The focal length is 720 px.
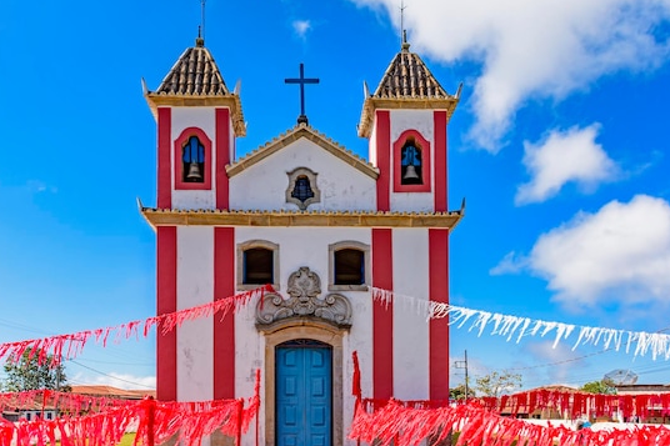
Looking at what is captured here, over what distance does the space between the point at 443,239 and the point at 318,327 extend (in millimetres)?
3194

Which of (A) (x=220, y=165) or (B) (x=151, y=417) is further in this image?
(A) (x=220, y=165)

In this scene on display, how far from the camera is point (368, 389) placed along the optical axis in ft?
47.8

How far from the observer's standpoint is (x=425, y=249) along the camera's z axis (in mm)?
15078

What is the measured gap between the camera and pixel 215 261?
1473 cm

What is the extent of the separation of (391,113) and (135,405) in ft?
36.0

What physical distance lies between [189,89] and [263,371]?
6.17 meters

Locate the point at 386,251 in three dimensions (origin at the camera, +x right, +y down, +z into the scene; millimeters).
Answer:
(1080, 599, 15058)

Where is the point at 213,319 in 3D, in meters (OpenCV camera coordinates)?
(-2.47, 1.95, 14.56)

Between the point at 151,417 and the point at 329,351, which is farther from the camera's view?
the point at 329,351

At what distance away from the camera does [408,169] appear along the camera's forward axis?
15.6 m

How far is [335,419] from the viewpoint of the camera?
14.4m

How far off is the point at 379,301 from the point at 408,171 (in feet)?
9.44

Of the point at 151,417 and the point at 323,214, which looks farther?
the point at 323,214

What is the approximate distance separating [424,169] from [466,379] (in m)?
34.3

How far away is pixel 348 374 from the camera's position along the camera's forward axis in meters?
14.5

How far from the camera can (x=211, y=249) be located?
48.5 feet

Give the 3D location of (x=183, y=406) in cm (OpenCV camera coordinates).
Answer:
(-185, 224, 872)

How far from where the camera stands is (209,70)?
52.6 feet

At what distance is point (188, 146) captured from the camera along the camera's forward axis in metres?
15.4

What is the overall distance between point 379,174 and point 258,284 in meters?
3.46
